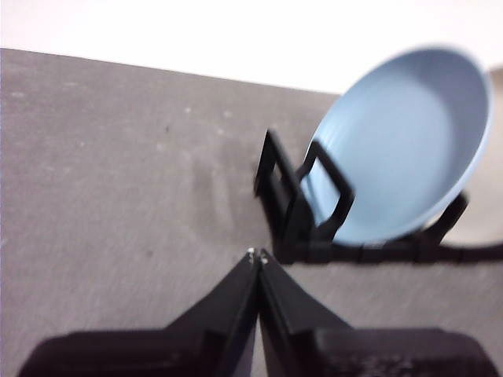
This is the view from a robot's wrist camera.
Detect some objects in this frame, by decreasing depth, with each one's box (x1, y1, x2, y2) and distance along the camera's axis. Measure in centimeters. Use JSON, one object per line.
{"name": "light blue plate", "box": [302, 49, 491, 245], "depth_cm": 35.0}
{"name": "black dish rack", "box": [254, 130, 503, 264], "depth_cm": 31.0}

